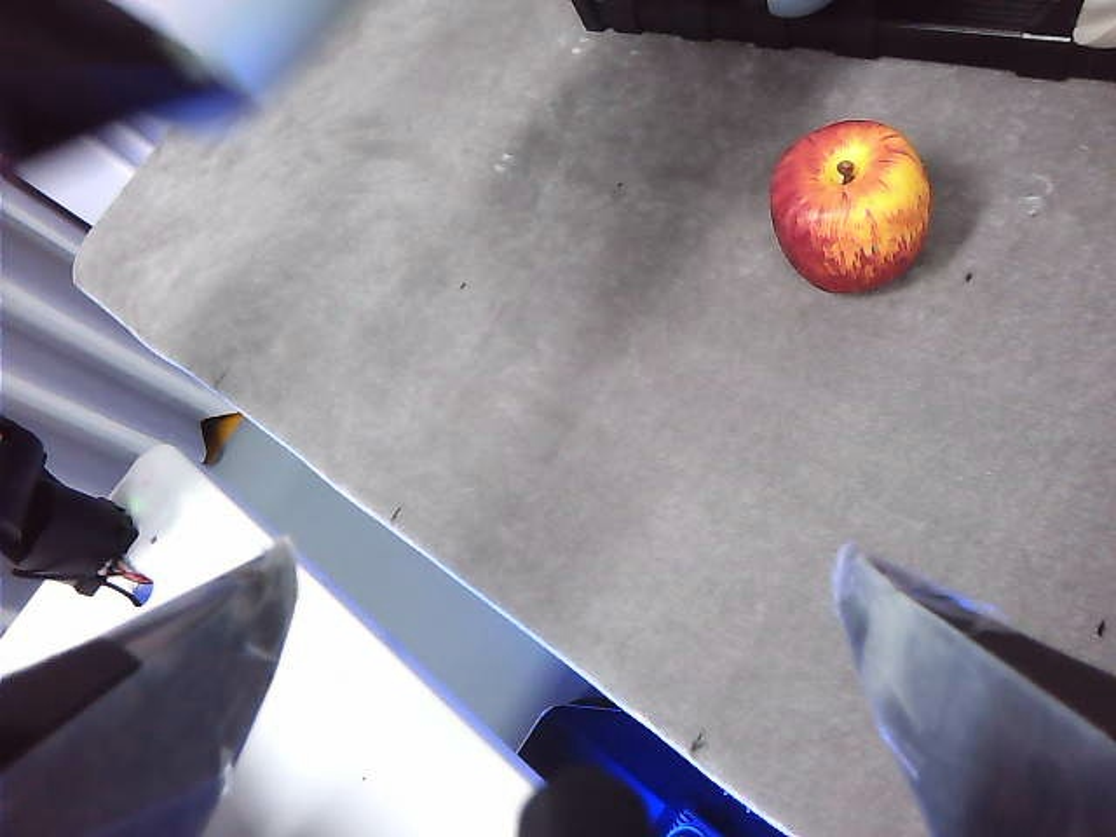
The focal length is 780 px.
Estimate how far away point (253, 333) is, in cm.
59.8
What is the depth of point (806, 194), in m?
0.358
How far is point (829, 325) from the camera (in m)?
0.395
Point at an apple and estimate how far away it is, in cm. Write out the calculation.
Position in the image: (850, 187)
Opposite edges: (850, 121), (850, 292)
Span in the image = 292 - 121 = 171 px
Physical span ≈ 7.7 cm
Distance = focal length × physical span / span in the image = 780 × 7.7 / 171 = 35.1 cm
